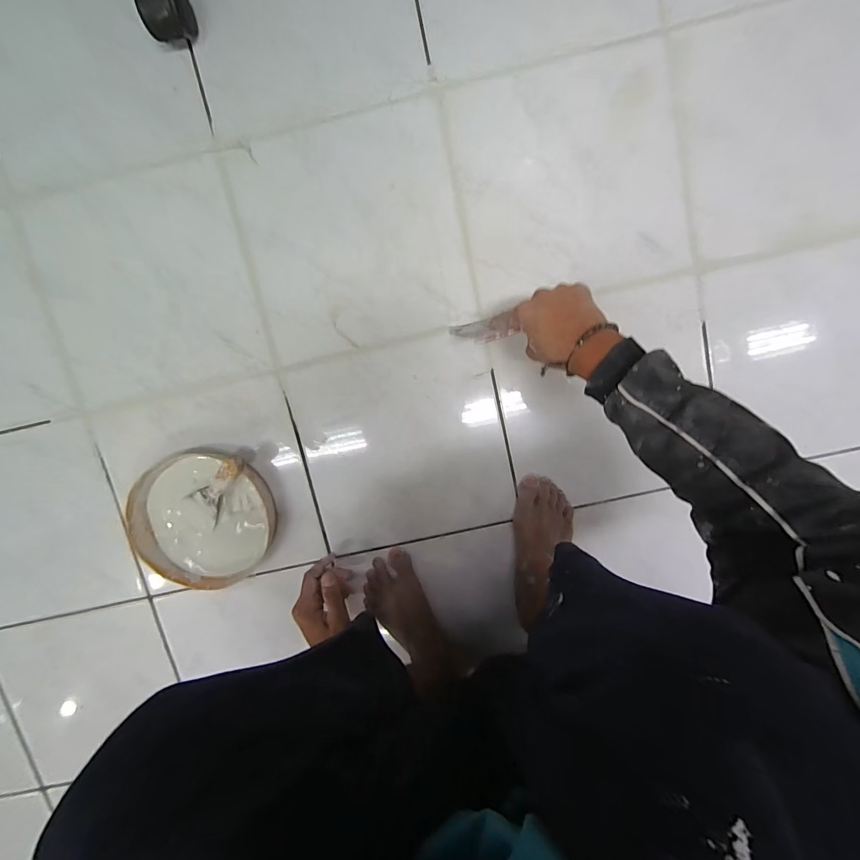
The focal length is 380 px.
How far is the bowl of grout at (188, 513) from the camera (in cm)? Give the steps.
Endpoints: (124, 518), (278, 518)
Actual size ≈ 22.7 cm
Size in the image = 278 - 124 = 154 px
Distance from the camera = focal length * actual size / size in the image = 380 * 22.7 / 154 = 56.0 cm
